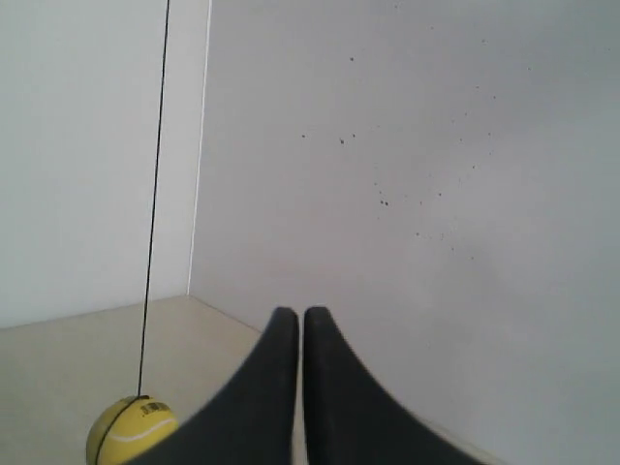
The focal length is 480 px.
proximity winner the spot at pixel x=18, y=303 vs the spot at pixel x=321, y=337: the spot at pixel x=321, y=337
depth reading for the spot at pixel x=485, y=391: 66.9 centimeters
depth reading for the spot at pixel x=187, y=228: 109.5 centimeters
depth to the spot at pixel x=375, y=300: 78.4 centimeters
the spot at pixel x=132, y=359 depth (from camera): 81.2 centimeters
